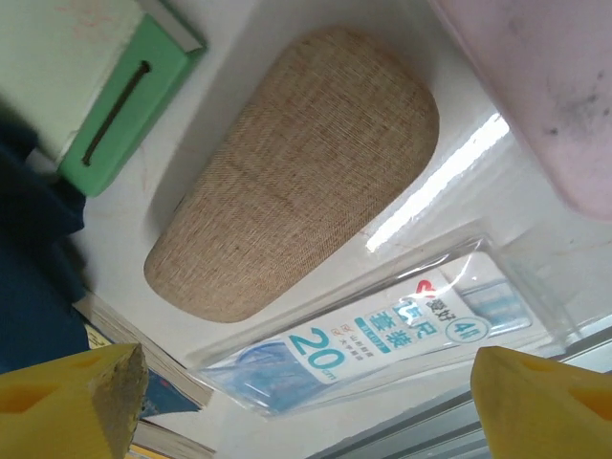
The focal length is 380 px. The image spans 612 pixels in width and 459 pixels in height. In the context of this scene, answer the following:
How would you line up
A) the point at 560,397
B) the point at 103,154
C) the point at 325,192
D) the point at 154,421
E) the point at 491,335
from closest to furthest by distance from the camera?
the point at 560,397 → the point at 325,192 → the point at 103,154 → the point at 491,335 → the point at 154,421

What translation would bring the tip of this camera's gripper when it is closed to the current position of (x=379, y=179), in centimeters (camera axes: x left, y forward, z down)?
(-2.5, 3.7, -5.1)

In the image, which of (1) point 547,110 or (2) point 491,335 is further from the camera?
(2) point 491,335

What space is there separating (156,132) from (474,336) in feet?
0.627

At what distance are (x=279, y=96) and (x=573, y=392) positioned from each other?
0.104 metres

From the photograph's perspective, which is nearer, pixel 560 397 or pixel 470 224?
pixel 560 397

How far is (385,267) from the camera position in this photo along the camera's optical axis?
0.186 meters

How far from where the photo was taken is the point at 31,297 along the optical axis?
18.4cm

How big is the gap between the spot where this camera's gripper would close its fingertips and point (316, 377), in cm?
17.6

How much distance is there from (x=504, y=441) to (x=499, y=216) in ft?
0.328

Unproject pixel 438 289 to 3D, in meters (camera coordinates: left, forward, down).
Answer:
(-0.068, 0.187, 0.031)

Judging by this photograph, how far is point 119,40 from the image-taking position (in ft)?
0.436

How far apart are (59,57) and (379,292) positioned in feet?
0.571

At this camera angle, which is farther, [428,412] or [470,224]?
[428,412]

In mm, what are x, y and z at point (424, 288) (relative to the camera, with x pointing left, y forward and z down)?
(-61, 189, 30)

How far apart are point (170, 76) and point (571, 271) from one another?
0.609ft

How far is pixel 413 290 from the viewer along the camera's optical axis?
191mm

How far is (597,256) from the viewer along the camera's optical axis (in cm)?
15.9

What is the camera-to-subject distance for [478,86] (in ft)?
0.424

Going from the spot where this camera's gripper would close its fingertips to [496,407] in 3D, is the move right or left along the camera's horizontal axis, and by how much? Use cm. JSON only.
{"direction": "right", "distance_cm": 4.2}

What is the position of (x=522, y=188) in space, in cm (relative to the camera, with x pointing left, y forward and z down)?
(-8.7, 14.8, -1.6)

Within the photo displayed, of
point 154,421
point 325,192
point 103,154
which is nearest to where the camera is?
point 325,192

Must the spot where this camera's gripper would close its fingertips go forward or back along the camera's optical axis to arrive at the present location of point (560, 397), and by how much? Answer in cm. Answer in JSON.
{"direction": "back", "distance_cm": 2.8}

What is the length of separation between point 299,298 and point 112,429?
0.454 ft

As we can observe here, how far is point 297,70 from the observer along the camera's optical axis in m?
0.115

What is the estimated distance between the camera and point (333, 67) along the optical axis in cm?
11.4

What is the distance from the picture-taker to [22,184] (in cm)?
16.5
